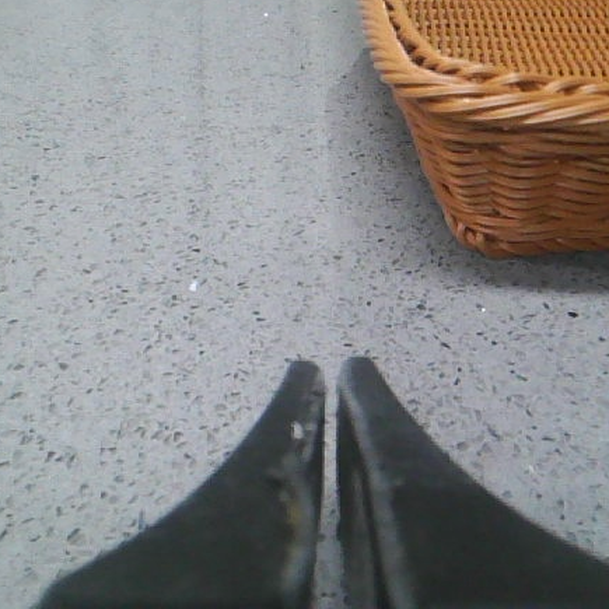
The forward offset of the yellow wicker basket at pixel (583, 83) from the gripper's fingertips along the approach axis is 7.4 centimetres.
The lateral and vertical move bringing the gripper in line with the yellow wicker basket is 6.3 centimetres to the right and 4.9 centimetres up.
